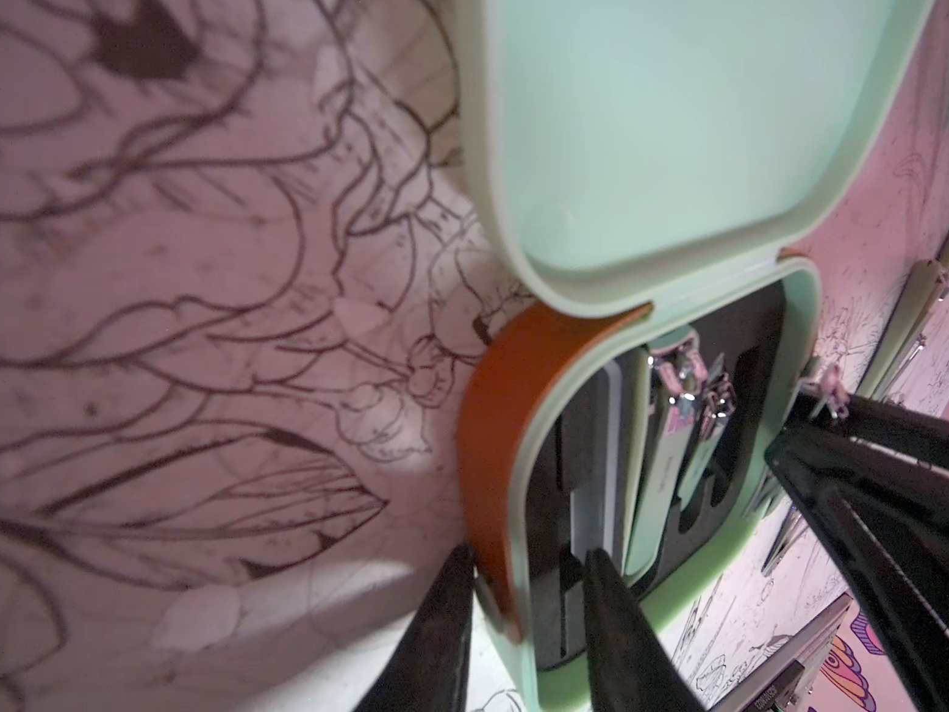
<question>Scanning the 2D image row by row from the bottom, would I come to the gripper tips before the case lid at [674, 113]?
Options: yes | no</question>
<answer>yes</answer>
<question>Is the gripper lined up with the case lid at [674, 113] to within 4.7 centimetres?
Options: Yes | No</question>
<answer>No</answer>
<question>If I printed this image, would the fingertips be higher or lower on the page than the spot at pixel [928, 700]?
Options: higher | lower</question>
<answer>higher</answer>
